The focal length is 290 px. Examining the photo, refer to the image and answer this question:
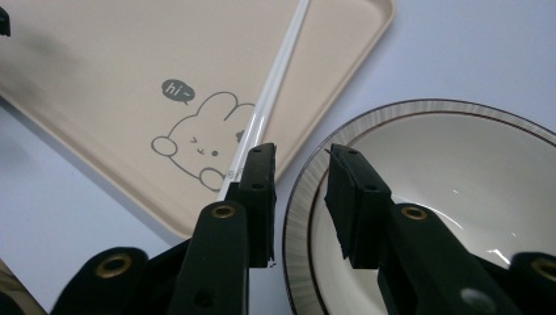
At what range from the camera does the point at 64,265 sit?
0.179 m

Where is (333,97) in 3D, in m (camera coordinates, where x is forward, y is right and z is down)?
(0.209, 0.041, -0.044)

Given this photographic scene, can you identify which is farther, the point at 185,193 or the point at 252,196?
the point at 185,193

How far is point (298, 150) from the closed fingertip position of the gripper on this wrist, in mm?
87

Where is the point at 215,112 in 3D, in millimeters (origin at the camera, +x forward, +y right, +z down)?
(220, -48, -35)

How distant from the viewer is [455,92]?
0.219 metres

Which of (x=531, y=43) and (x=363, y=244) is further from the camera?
(x=531, y=43)

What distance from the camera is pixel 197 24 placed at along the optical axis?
10.30 inches

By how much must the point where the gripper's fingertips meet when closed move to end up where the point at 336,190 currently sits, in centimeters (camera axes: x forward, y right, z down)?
(-2.2, 1.0, 0.4)

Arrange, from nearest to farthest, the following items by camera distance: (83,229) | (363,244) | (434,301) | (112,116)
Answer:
1. (434,301)
2. (363,244)
3. (83,229)
4. (112,116)

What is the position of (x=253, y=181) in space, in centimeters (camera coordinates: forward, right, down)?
(8.1, -0.7, 0.7)

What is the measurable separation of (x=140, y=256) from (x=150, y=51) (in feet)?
0.779

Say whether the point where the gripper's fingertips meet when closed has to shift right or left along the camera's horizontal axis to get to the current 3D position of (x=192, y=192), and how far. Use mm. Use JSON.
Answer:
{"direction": "left", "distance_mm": 66}

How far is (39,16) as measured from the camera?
0.913ft

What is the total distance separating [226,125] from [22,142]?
0.161 meters

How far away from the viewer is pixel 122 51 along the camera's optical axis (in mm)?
253

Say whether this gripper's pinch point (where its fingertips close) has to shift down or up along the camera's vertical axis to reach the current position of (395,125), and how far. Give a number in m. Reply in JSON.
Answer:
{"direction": "up", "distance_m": 0.023}

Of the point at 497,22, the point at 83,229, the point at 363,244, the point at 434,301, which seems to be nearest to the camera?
the point at 434,301

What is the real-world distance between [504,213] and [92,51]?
33.6cm

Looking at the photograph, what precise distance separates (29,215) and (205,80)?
15.7 cm

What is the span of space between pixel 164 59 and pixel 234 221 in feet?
0.727

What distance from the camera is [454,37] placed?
0.242m

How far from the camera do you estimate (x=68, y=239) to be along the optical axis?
0.186 metres

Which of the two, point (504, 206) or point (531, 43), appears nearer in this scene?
point (504, 206)

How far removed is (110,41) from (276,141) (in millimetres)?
186

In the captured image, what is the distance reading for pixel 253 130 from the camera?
210mm

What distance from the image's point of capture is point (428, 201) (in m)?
0.172
